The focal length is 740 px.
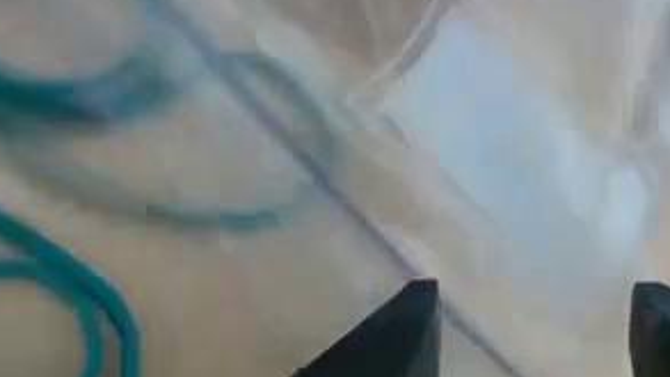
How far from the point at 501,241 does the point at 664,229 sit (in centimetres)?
3.9

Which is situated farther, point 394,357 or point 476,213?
point 476,213

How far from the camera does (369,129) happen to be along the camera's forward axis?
12.7 centimetres

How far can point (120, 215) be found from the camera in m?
0.111

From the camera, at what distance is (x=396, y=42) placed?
0.133m

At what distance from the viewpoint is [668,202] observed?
5.67 inches

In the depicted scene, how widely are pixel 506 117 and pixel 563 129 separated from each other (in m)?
0.013

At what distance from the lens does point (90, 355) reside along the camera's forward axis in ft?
0.347

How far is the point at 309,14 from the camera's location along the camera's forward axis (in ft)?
0.422

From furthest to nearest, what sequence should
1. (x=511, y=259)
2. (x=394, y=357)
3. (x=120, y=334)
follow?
1. (x=511, y=259)
2. (x=120, y=334)
3. (x=394, y=357)

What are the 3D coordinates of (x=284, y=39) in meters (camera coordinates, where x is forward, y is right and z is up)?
(0.126, -0.008, 0.025)

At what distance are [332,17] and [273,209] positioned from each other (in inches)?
1.42

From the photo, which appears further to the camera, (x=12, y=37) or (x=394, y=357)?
(x=12, y=37)

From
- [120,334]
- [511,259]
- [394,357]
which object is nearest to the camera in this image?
[394,357]

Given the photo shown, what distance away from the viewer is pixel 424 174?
0.128m

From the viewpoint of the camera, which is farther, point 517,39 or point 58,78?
point 517,39

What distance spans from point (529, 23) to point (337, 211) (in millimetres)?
57

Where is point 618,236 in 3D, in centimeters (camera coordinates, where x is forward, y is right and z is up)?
(13.8, 5.5, -0.9)

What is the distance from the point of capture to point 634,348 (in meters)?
0.090

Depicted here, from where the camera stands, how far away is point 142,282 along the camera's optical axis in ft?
0.362

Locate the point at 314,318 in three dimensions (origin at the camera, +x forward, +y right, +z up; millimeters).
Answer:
(116, -3, -20)

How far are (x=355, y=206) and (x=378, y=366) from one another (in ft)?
0.163
